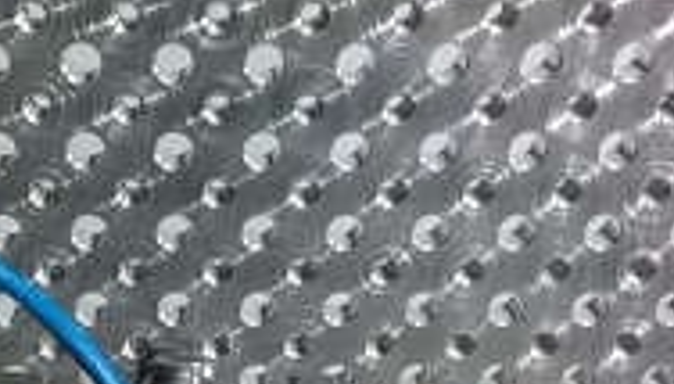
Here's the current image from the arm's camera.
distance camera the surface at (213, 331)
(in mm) approximately 256 mm
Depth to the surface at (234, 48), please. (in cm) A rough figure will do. approximately 23 cm
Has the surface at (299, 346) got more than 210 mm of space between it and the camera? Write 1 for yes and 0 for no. 1
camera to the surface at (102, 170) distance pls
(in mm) approximately 237 mm
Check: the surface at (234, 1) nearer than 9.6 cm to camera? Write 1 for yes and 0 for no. 0
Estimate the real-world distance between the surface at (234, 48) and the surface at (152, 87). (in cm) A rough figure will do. approximately 2 cm
